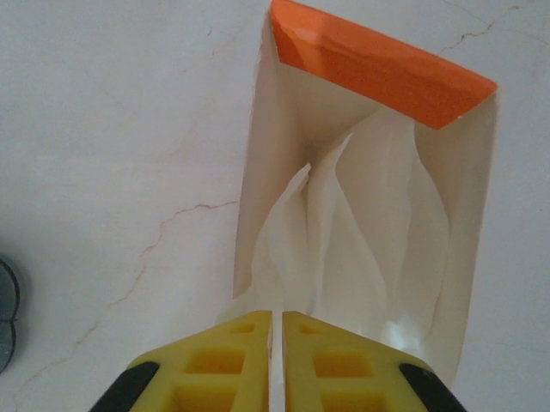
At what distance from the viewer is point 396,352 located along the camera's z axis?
0.223 ft

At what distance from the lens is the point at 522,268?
0.660 feet

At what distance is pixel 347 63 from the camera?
0.076m

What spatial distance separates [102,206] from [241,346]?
0.162m

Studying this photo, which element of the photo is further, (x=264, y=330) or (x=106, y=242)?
(x=106, y=242)

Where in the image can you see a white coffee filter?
(296, 223)

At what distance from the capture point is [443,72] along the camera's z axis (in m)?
0.069

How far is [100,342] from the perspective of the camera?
197mm

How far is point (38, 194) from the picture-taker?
199mm

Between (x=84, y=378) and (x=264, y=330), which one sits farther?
(x=84, y=378)

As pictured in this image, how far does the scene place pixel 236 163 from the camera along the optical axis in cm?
20.1

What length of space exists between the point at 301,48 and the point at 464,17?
186 millimetres

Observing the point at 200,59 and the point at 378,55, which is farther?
the point at 200,59

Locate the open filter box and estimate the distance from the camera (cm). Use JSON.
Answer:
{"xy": [379, 63], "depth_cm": 7.2}

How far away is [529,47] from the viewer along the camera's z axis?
0.205 metres

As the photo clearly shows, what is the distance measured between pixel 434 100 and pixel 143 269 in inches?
7.01

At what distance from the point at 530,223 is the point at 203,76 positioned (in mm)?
217

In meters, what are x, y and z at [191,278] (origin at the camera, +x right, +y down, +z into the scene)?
(-0.048, 0.043, 0.199)

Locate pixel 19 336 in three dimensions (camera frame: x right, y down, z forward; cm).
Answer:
(-14.9, 7.7, 19.6)
